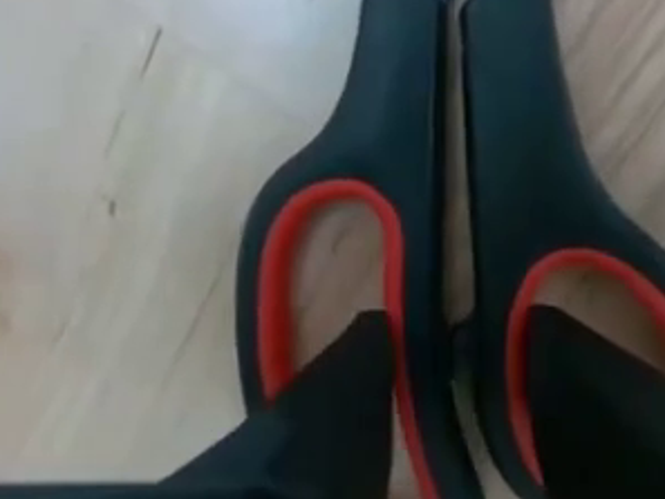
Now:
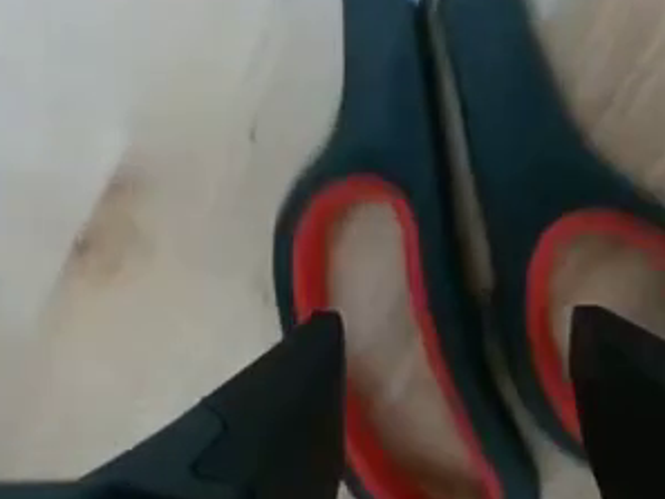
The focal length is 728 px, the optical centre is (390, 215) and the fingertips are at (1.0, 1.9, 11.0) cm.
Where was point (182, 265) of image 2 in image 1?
[40, 347]
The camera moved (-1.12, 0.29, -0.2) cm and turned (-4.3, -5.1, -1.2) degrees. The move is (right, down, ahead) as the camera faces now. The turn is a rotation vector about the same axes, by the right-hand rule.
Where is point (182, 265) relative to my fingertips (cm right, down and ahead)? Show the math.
Match in image 1: (40, 347)
Lens distortion: small
Without the rotation = (40, 347) rotated by (4.3, 5.1, 1.2) degrees = (118, 281)
Shift in x = 118 - 182 = -64 px
Pixels from centre = 118 - 390 = -272 px
Depth = (focal length × move right - pixels from centre × move ahead) / shift = (728 × (-1.12) - (-272) × (-0.2)) / (-64) = (-815.36 - 54.4) / (-64) = -869.76 / (-64) = 13.6 cm
Right of the camera = (x - centre x) × depth / focal length = (182 - 390) × 13.6 / 728 = -3.9 cm
Down from the camera = (y - centre y) × depth / focal length = (265 - 215) × 13.6 / 728 = 0.9 cm
From the fingertips = (right, down, depth) - fingertips = (-3.9, 0.9, 13.6) - (1.0, 1.9, 11.0) = (-4.9, -1.0, 2.6) cm
Between the fingers? no
